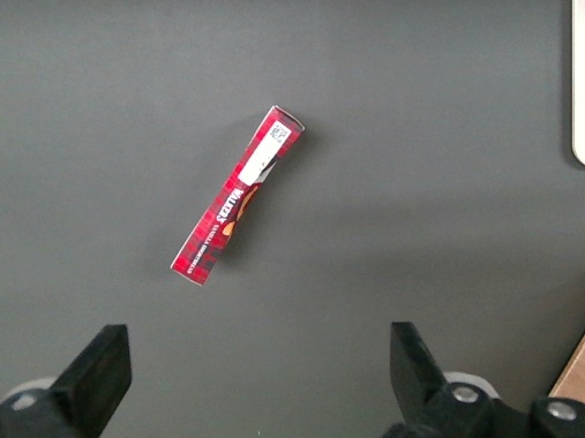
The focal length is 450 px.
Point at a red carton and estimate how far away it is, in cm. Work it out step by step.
Location: (235, 194)
Opposite edges: (184, 277), (290, 114)
Size in pixels = sqrt((290 - 184)**2 + (277 - 114)**2) = 194 px
True size ~ 21.9 cm
Distance = focal length * true size / size in pixels = 450 * 21.9 / 194 = 50.8 cm
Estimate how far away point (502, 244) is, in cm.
58.1
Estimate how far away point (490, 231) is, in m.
0.58
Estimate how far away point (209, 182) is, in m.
0.57
